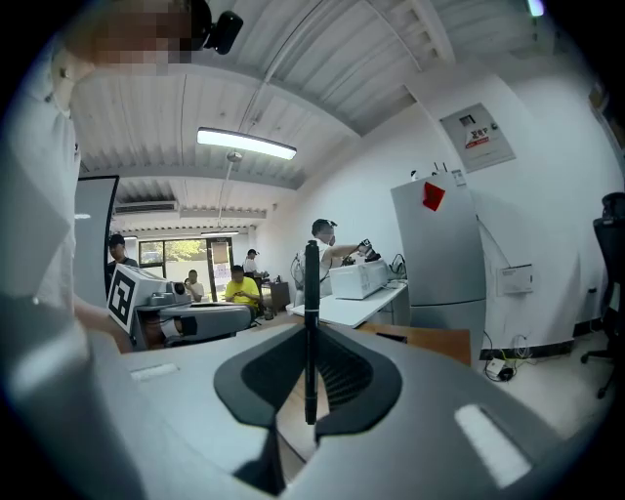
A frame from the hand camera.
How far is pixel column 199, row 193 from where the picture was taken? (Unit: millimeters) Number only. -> 2645
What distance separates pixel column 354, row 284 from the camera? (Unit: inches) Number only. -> 40.8
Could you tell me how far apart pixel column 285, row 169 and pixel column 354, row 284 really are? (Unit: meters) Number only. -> 2.507
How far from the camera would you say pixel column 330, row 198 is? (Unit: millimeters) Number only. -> 2328
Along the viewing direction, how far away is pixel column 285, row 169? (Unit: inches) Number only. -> 101.7
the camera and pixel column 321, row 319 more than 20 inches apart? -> Yes.
